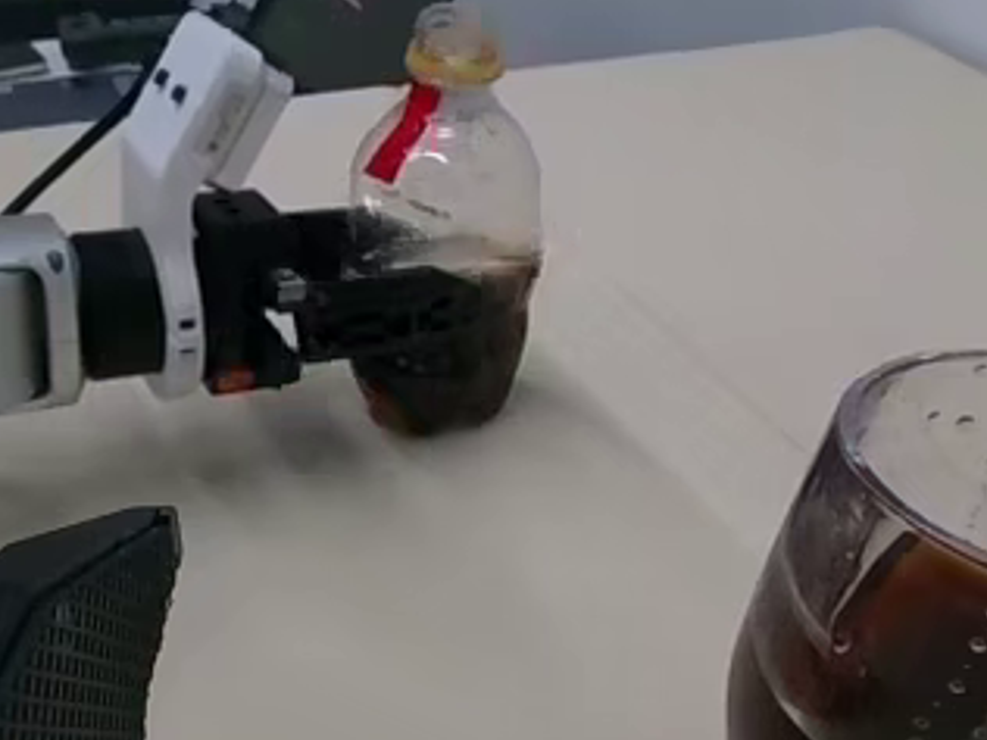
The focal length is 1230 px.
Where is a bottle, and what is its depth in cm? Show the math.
Pixel: (451, 185)
Endpoints: (448, 7), (448, 429)
Span in pixels = 429 − 7 = 422 px
Actual span ≈ 15.1 cm
Depth = focal length × actual span ÷ span in pixels = 1230 × 15.1 ÷ 422 = 44.0 cm
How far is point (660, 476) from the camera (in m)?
0.466
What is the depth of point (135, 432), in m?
0.465
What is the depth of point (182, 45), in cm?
38.5
